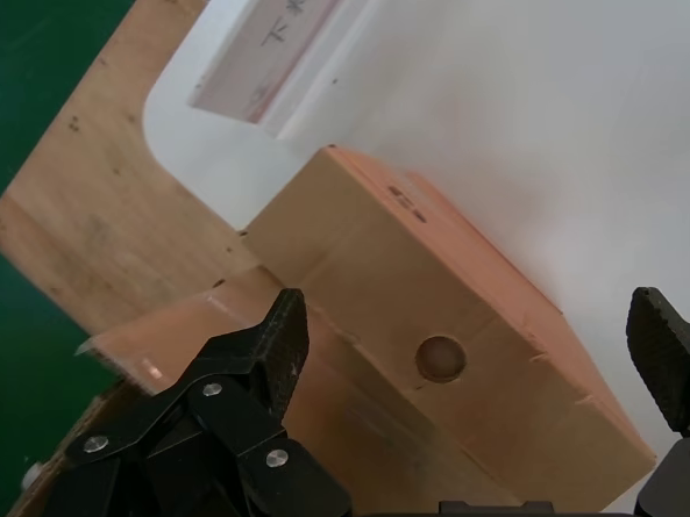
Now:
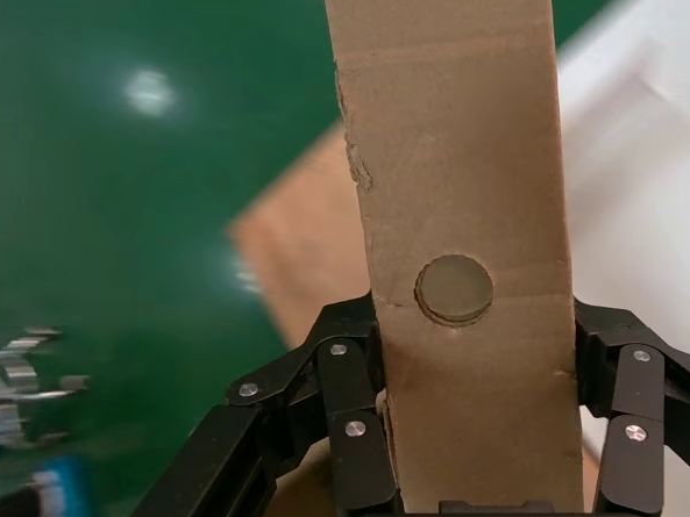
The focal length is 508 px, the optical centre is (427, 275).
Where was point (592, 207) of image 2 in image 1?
[341, 100]
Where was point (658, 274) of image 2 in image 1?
[440, 173]
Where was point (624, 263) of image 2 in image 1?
[397, 166]
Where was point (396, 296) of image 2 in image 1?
moved
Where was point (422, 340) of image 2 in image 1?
moved
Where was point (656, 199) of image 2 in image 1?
[417, 74]
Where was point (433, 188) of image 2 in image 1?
moved
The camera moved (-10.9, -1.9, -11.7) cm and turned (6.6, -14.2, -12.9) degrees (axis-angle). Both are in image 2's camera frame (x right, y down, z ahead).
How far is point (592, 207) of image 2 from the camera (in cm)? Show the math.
In image 1: (341, 100)
Lens distortion: small
With the camera's turn undone = (341, 100) rotated by (-6.6, 14.2, 12.9) degrees = (501, 163)
Parallax in x = 501 - 592 = -91 px
Pixels from centre = 501 - 427 = 74 px
Depth = (focal length × move right - pixels from centre × move ahead) / parallax = (508 × (-10.9) - 74 × (-11.7)) / (-91) = (-5537.2 - (-865.8)) / (-91) = -4671.4 / (-91) = 51.3 cm
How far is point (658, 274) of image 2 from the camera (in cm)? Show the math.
In image 1: (440, 173)
Lens distortion: small
With the camera's turn undone = (440, 173) rotated by (-6.6, 14.2, 12.9) degrees = (584, 250)
Parallax in x = 584 - 658 = -74 px
Pixels from centre = 584 - 427 = 157 px
Depth = (focal length × move right - pixels from centre × move ahead) / parallax = (508 × (-10.9) - 157 × (-11.7)) / (-74) = (-5537.2 - (-1836.9)) / (-74) = -3700.3 / (-74) = 50.0 cm
